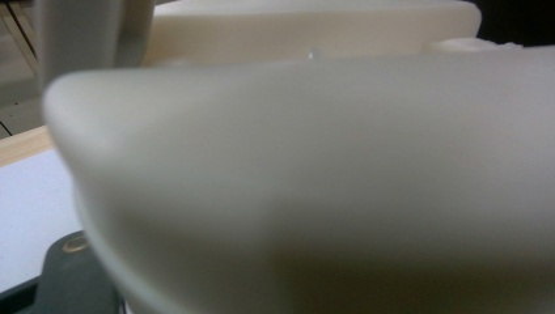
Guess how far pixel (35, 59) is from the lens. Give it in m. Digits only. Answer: 1.01
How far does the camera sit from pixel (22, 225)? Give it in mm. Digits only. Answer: 162
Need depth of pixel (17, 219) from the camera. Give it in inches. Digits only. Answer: 7
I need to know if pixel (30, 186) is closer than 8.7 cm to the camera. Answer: no
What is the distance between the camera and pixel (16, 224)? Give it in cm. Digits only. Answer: 16
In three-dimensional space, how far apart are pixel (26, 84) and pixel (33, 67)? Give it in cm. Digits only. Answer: 7
